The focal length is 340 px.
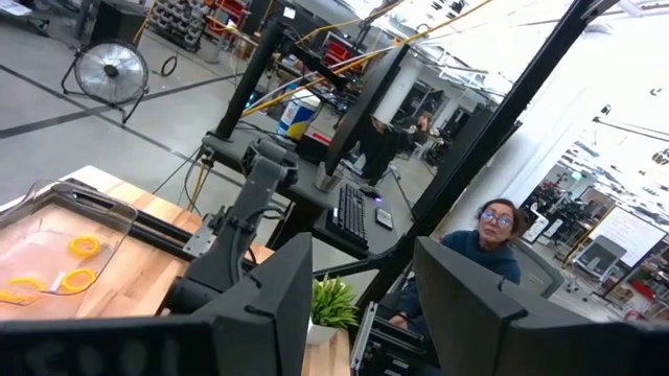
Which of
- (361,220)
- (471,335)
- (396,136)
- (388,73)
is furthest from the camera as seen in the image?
(396,136)

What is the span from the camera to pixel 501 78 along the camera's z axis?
4129 millimetres

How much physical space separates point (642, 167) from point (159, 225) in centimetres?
505.5

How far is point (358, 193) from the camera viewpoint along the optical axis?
1437 mm

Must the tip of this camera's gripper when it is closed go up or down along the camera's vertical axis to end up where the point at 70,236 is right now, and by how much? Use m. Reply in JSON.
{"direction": "down", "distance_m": 0.070}

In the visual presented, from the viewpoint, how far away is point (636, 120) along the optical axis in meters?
3.71

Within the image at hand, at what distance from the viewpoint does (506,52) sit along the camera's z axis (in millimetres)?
3990

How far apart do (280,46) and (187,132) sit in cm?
256.0

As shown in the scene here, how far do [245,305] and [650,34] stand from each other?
4.71 metres

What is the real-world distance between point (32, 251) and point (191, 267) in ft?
1.43

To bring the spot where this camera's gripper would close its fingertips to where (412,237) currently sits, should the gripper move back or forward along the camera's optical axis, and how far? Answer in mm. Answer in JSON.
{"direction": "forward", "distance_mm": 627}

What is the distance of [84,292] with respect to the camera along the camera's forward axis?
57.1cm

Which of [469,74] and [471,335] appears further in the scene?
[469,74]

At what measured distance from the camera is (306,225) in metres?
1.11

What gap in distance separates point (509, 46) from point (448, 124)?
44.33 inches

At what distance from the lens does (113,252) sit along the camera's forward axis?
67.3cm

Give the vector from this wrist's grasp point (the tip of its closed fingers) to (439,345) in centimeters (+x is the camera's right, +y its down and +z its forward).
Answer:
(1.6, 2.0, -2.5)

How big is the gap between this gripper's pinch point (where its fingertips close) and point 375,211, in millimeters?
1347

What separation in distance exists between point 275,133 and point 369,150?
2728mm

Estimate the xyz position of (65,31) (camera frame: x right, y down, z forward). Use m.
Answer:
(-2.833, -1.660, 3.488)

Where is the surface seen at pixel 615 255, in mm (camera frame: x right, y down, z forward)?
(3265, 755, 3937)

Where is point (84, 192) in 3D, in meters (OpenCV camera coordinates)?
(-0.553, 0.003, 0.731)

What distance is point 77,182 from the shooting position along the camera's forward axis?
760 millimetres

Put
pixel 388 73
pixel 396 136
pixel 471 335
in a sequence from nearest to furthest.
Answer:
pixel 471 335 → pixel 388 73 → pixel 396 136

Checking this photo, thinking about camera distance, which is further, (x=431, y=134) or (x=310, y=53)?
(x=431, y=134)

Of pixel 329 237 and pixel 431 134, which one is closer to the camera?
pixel 329 237

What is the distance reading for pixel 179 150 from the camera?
2.84 meters
